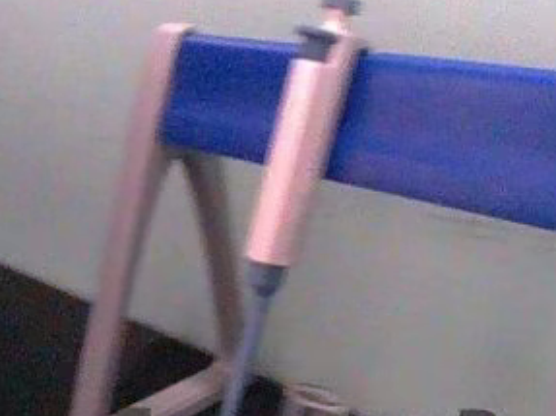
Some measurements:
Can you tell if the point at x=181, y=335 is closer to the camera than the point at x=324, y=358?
No
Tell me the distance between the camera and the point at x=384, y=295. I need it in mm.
531
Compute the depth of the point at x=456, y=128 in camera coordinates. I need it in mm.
349
